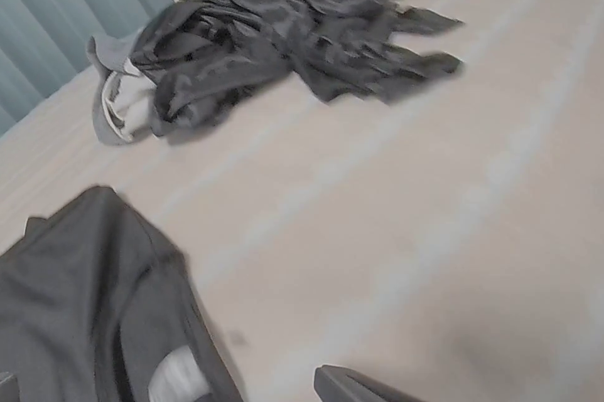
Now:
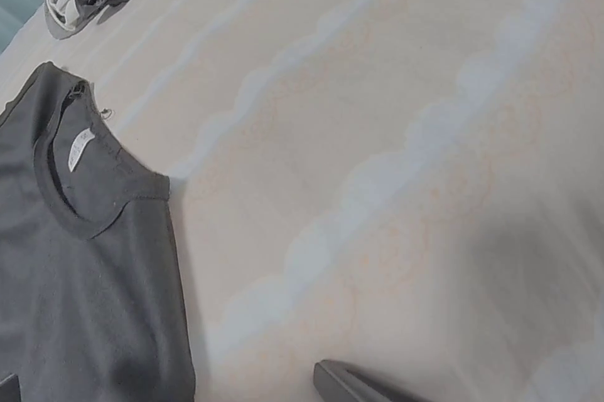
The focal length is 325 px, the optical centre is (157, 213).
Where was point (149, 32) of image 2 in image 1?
[291, 206]
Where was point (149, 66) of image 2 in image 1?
[316, 280]
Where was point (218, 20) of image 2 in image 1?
[434, 238]
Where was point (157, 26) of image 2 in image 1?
[306, 200]
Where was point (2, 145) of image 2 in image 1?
[26, 298]
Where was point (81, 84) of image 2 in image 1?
[175, 259]
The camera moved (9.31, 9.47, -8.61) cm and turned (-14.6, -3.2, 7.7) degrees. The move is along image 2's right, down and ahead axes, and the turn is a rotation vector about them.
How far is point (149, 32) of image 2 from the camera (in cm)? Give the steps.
In image 1: (291, 206)
Lens distortion: too large to triangulate
Depth ≈ 26.0 cm
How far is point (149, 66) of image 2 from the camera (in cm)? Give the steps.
In image 1: (316, 280)
Lens distortion: too large to triangulate
Depth ≈ 23.1 cm
